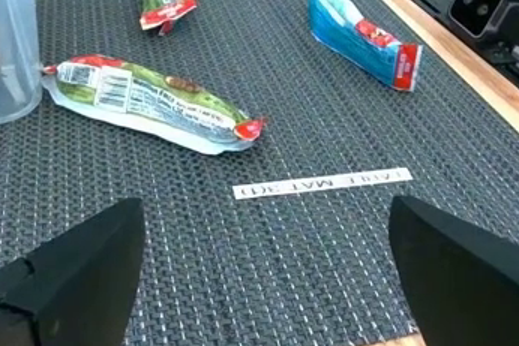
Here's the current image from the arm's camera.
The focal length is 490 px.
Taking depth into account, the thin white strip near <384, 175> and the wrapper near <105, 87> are 16.7 cm apart.
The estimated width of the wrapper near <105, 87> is 3.4 cm.
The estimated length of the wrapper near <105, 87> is 13.0 cm.
